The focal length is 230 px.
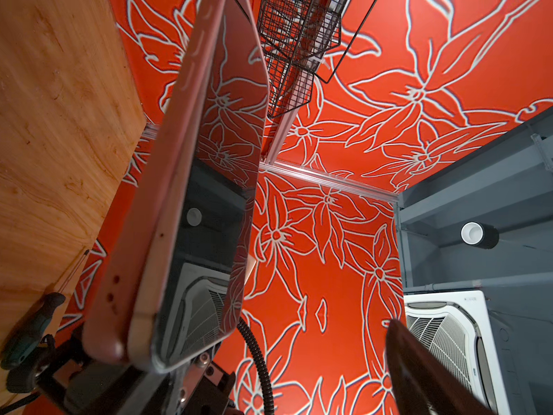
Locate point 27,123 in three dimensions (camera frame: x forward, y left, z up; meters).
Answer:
(0.315, 0.332, 0.105)

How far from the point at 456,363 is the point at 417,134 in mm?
1798

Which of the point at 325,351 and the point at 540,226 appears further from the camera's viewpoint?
the point at 540,226

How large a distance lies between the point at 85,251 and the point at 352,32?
68.4 cm

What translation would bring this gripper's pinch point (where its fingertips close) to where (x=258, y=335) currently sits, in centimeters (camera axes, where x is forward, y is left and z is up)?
(55.7, 5.0, -27.9)

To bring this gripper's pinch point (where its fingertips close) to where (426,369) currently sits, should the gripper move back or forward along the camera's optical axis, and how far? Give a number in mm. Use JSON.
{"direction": "back", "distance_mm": 24}

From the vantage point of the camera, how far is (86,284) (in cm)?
59.1

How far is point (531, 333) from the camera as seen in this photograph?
1.667 metres

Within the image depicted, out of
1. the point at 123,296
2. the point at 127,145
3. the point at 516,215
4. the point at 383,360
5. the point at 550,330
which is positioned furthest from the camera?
the point at 516,215

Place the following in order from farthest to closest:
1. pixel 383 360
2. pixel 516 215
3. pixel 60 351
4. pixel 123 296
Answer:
pixel 516 215 > pixel 383 360 > pixel 60 351 > pixel 123 296

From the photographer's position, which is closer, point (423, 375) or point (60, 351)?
point (423, 375)

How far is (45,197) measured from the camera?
0.375 metres

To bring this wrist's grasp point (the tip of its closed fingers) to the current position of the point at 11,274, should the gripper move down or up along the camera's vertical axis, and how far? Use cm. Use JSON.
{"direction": "down", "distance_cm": 4.1}

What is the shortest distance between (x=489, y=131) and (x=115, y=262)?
32.24 inches

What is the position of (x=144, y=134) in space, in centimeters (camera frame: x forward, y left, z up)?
(74.0, 41.4, 21.7)

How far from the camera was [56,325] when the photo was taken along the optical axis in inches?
18.87

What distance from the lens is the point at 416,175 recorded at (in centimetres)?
79.9

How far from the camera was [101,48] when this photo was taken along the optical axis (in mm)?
422

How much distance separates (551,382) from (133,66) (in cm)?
293.1

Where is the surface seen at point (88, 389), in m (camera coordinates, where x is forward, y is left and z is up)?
(0.115, 0.088, -0.080)

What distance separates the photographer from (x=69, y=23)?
34.1cm

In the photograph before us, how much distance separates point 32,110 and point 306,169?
692 millimetres

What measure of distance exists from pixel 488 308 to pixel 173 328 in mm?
2284

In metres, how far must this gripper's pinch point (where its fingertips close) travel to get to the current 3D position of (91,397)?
0.097

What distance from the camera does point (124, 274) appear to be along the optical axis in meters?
0.067

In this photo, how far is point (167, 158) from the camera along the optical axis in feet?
0.242

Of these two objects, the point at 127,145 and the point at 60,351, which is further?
the point at 127,145
